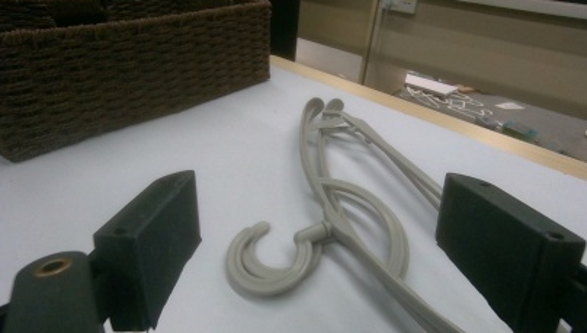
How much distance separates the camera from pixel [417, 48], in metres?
approx. 1.614 metres
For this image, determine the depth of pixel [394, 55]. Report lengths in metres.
approx. 1.714 metres
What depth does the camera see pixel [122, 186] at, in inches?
approx. 12.0 inches
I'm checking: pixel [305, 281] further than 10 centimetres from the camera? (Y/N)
Y
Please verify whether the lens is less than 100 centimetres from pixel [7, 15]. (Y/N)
Y
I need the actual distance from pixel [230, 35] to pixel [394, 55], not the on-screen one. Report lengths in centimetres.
approx. 147.3 centimetres
